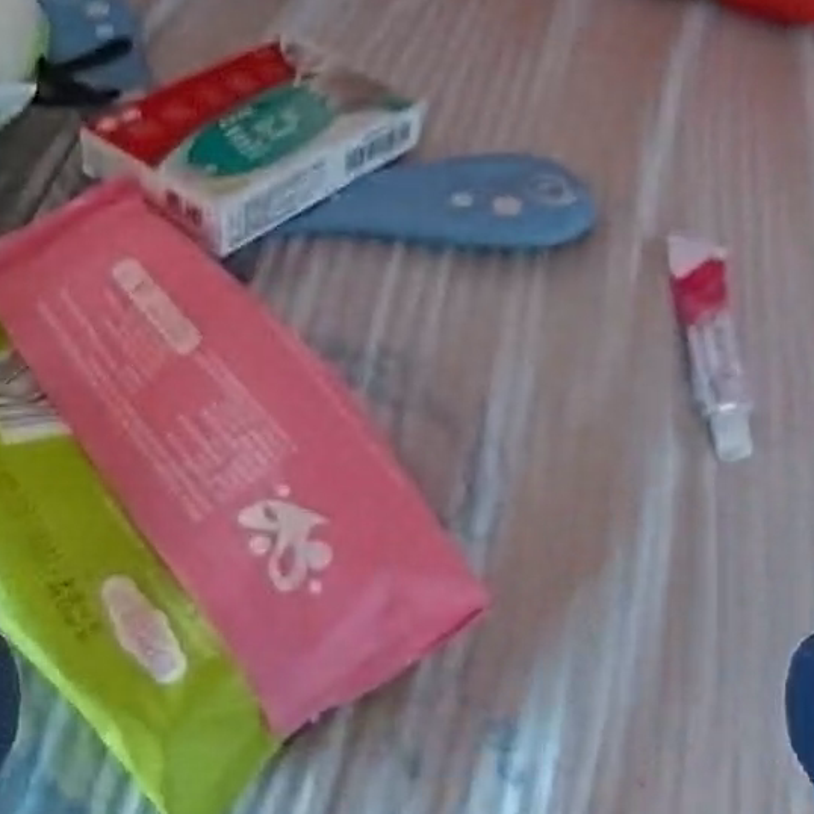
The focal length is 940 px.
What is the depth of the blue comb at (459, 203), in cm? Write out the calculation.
Actual size ~ 9.7 cm
Opposite edges: (320, 203), (595, 203)
Size in the image = 595 - 320 = 275 px
Distance = focal length * actual size / size in the image = 940 * 9.7 / 275 = 33.2 cm
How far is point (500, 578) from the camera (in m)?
0.248
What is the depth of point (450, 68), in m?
0.383
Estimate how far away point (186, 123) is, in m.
0.303
